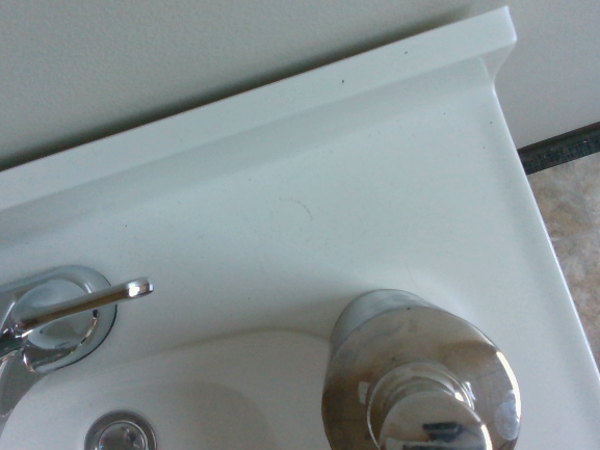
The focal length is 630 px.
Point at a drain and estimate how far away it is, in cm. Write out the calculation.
Location: (122, 429)
Opposite edges: (89, 430), (151, 430)
Size in the image = 151 - 89 = 62 px
Real size: about 3.2 cm
Distance = focal length * real size / size in the image = 630 * 3.2 / 62 = 32.5 cm
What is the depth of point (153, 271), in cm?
34.0
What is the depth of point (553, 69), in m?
0.473
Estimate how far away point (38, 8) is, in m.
0.197
